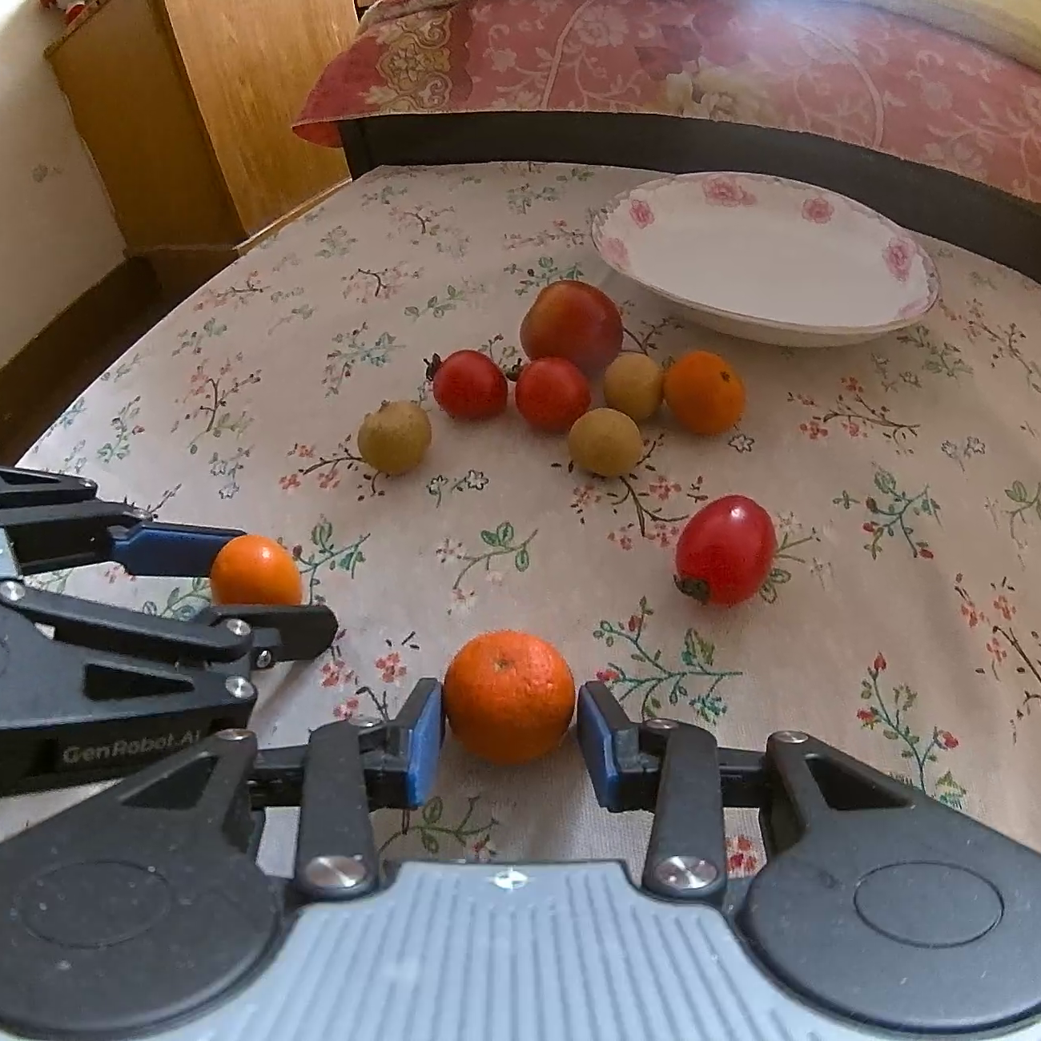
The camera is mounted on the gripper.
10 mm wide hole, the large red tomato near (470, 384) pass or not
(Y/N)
N.
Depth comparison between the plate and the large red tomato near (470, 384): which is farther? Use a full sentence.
In terms of distance to the camera, between the plate and the large red tomato near (470, 384) the larger belongs to the plate.
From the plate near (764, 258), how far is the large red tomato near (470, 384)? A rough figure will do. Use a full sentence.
Measured in 3D, the distance from the plate near (764, 258) to the large red tomato near (470, 384) is 191 mm.
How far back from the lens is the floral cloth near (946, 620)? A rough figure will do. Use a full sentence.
The distance from the camera to the floral cloth near (946, 620) is 161 mm.
